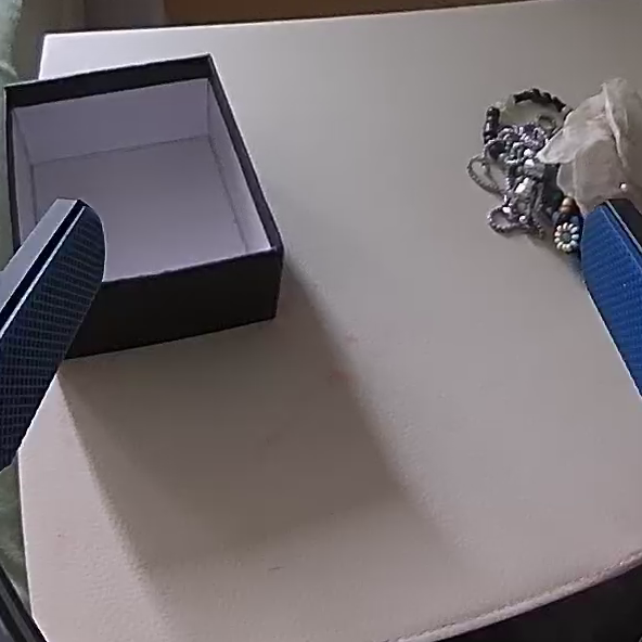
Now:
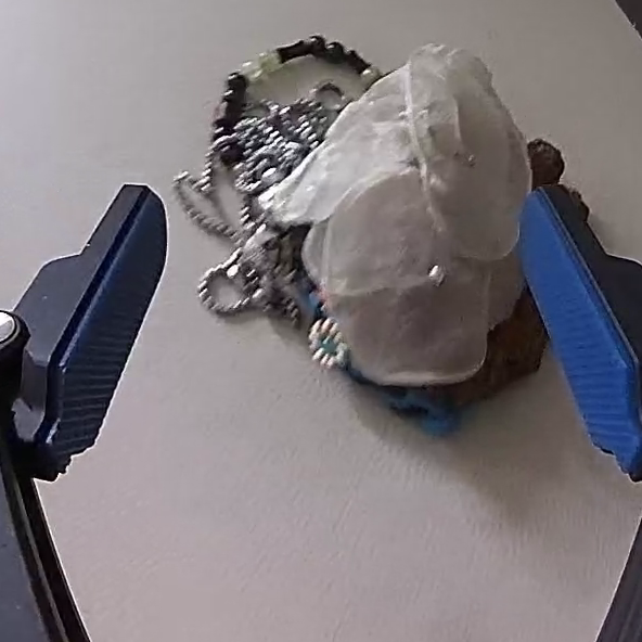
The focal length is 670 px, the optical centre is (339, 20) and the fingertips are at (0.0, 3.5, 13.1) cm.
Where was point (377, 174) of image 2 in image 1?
[594, 139]
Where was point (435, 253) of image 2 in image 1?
[623, 180]
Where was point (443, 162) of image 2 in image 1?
[623, 138]
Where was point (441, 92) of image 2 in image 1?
[619, 104]
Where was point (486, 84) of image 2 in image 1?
out of view
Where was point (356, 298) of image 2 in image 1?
[586, 201]
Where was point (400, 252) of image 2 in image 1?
[607, 176]
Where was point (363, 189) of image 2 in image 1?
[587, 146]
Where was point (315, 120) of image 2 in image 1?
[544, 129]
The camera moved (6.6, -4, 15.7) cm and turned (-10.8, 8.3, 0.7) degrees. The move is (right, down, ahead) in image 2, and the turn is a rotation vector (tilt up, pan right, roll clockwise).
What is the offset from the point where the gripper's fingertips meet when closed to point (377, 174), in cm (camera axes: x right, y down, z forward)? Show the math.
Same point in image 1: (594, 139)
Lens distortion: large, but it has little effect on this depth
Corrected for the turn = (594, 139) rotated by (10.8, -8.3, -0.7) degrees = (486, 7)
Parallax in y = 7 − 174 = -167 px
Pixels from centre = 7 − 20 = -13 px
Depth = (focal length × move down − pixels from centre × move ahead) / parallax = (670 × (-4) − (-13) × 15.7) / (-167) = (-2680 − (-204.1)) / (-167) = -2475.9 / (-167) = 14.8 cm
Right of the camera = (x − centre x) × depth / focal length = (377 − 339) × 14.8 / 670 = 0.8 cm
Down from the camera = (y − centre y) × depth / focal length = (174 − 20) × 14.8 / 670 = 3.4 cm
From the fingertips = (right, down, depth) − fingertips = (0.8, 3.4, 14.8) − (0.0, 3.5, 13.1) = (0.8, -0.1, 1.7) cm
Between the fingers? no
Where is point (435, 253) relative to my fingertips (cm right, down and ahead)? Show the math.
Same point in image 1: (623, 180)
Lens distortion: large, but it has little effect on this depth
Corrected for the turn = (623, 180) rotated by (10.8, -8.3, -0.7) degrees = (510, 44)
Parallax in y = 44 − 253 = -209 px
Pixels from centre = 44 − 20 = 24 px
Depth = (focal length × move down − pixels from centre × move ahead) / parallax = (670 × (-4) − 24 × 15.7) / (-209) = (-2680 − 376.8) / (-209) = -3056.8 / (-209) = 14.6 cm
Right of the camera ≈ 2.2 cm
Down from the camera ≈ 5.3 cm
From the fingertips = (right, down, depth) − fingertips = (2.2, 5.3, 14.6) − (0.0, 3.5, 13.1) = (2.2, 1.8, 1.5) cm
Between the fingers? no
